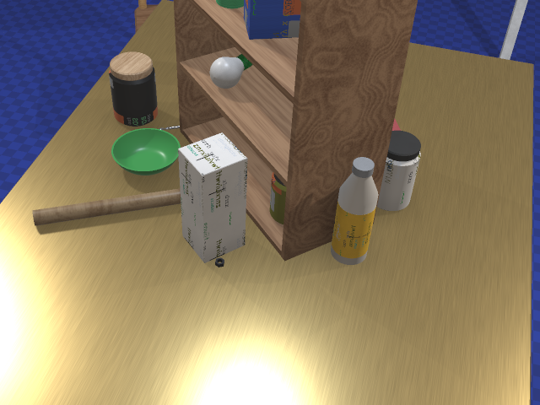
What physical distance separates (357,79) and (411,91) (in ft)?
1.811

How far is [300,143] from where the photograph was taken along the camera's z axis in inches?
38.78

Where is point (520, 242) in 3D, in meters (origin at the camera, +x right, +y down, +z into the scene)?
(0.402, 0.064, 1.188)

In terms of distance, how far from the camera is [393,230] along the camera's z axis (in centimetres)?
119.5

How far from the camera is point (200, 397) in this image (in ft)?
3.134

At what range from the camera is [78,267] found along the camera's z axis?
110.7 cm

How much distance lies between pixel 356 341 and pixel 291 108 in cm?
37.7

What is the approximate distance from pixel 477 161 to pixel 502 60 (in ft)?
1.202

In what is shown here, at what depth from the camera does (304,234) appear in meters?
1.120

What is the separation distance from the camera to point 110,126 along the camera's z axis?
136.1 centimetres

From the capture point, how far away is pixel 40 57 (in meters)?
3.177

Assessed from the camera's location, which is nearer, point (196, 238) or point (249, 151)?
point (196, 238)

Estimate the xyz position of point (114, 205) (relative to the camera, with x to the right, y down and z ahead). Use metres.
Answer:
(-0.248, 0.005, 1.177)

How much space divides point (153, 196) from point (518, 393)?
2.026 ft

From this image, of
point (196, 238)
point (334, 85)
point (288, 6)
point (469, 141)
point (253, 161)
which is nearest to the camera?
point (334, 85)

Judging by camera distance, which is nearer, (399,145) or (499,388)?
(499,388)

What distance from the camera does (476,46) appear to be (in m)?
3.403
